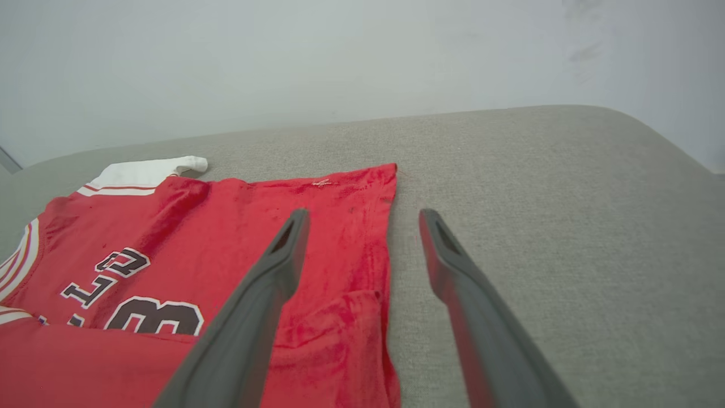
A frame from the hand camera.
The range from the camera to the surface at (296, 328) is 179 mm.
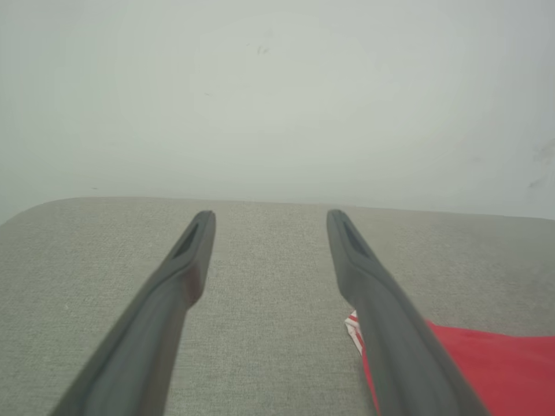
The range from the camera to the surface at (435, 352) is 57 mm.
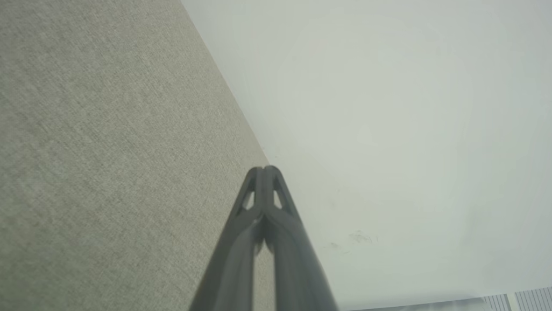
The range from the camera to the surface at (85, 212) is 154 mm.
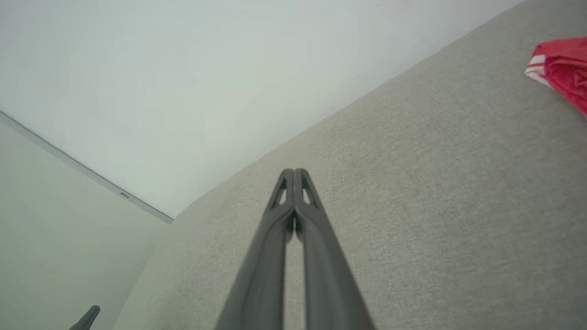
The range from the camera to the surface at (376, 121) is 343 mm.
